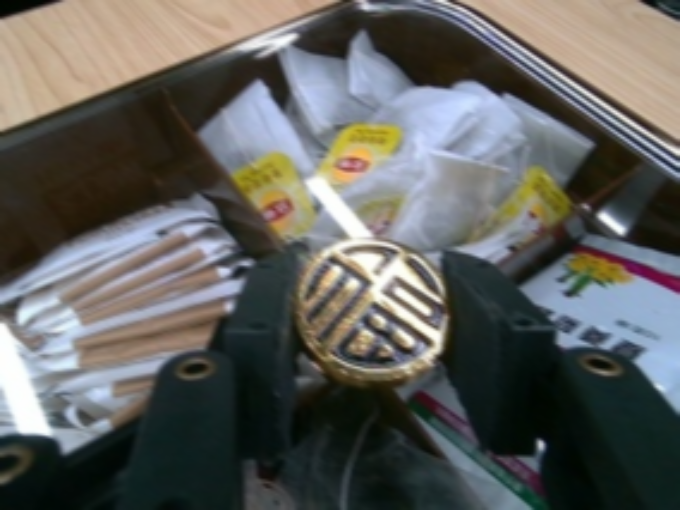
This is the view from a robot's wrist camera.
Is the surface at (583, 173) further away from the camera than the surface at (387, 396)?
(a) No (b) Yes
b

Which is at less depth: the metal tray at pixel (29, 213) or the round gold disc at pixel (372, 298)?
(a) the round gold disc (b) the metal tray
a

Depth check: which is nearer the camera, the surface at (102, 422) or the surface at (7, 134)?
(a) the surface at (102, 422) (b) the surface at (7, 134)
a

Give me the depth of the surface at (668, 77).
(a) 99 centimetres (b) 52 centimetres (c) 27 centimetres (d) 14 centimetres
c

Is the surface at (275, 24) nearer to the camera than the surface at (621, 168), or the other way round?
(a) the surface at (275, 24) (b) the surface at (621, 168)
b

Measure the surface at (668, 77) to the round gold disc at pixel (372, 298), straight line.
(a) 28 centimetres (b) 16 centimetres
a

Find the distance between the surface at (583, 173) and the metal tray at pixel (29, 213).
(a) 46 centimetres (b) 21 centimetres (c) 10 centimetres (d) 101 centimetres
b

